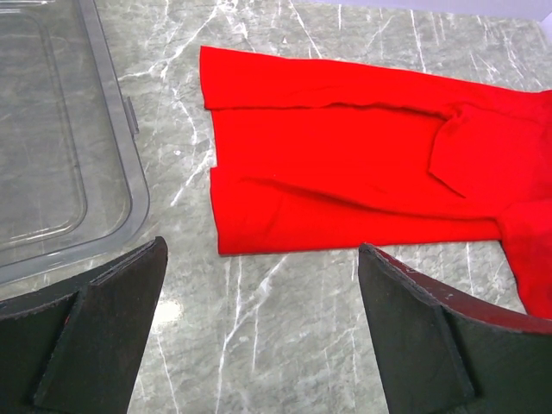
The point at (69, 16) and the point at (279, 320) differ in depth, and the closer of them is the point at (279, 320).
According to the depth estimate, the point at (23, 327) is 2.6 inches from the camera.
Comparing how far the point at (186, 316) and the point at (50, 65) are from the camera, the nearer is the point at (186, 316).
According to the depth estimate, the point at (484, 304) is 3.3 inches from the camera.
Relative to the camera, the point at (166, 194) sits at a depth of 14.3 inches.
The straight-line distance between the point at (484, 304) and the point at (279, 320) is 10.8 inches.
